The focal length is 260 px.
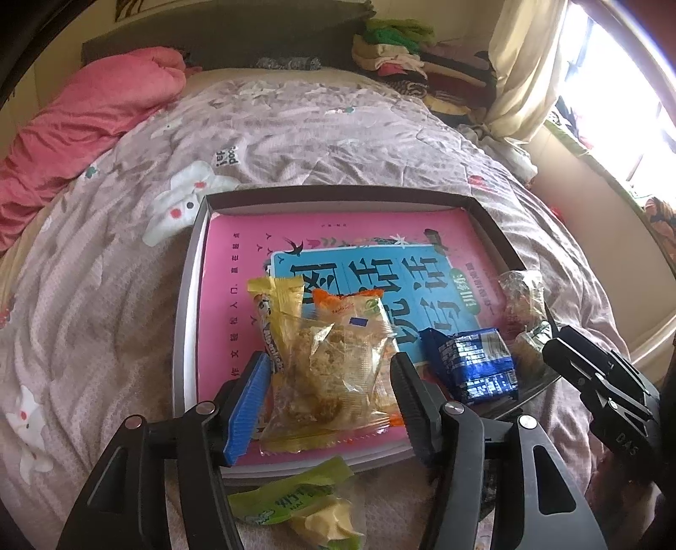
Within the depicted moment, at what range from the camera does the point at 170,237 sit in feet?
0.67

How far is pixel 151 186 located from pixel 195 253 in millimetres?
169

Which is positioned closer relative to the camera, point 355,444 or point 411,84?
point 355,444

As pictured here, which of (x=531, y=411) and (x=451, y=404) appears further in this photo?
(x=531, y=411)

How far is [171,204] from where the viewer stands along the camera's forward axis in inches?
9.12

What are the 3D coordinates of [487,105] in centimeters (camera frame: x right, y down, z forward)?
(105.0, -124.2, 120.2)

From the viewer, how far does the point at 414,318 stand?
198 mm

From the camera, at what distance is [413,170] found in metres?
0.36

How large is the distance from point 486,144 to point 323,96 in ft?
3.51

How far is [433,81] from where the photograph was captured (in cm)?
116.2

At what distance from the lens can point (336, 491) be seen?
0.12m

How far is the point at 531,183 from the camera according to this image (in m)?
1.19

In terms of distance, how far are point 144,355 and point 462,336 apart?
0.23m

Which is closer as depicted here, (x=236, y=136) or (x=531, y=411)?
(x=531, y=411)

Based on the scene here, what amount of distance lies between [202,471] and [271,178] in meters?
0.31

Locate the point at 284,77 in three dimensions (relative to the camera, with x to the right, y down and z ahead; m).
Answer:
(-0.223, -0.972, 0.891)

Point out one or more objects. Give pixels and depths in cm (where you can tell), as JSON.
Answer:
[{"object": "tray", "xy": [186, 322], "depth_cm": 15.3}, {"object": "clear-wrapped pastry", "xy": [334, 372]}, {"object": "bed", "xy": [106, 262]}]

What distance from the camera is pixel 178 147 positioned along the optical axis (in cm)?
31.9
